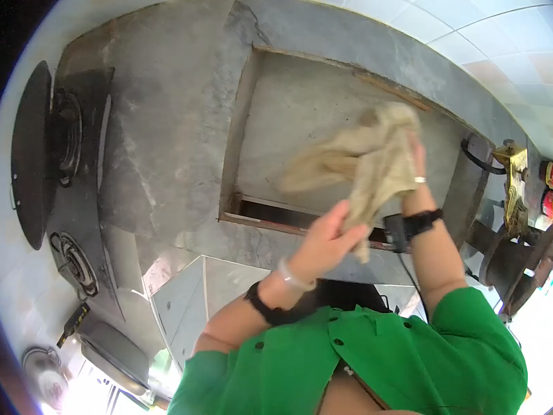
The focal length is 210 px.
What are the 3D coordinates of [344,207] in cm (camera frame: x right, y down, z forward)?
(9.0, 0.0, 27.5)

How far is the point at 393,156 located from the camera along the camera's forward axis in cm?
28.4

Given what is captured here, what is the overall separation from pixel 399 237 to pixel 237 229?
32.1cm

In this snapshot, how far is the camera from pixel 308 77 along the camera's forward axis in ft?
1.551

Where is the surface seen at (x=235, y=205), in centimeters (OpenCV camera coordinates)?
(-11.0, -0.6, 56.4)

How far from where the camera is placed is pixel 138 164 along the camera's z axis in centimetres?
41.5

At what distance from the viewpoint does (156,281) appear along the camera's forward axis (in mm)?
522

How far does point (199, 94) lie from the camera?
0.363m

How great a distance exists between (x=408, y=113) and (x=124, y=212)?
0.703 meters

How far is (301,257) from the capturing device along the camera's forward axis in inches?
10.37

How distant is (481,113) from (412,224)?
397mm

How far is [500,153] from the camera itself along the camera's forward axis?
10.62 inches

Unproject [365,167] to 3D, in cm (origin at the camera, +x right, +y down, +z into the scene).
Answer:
(14.1, -6.5, 31.7)

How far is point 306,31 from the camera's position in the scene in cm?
30.5

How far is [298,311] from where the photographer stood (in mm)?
312
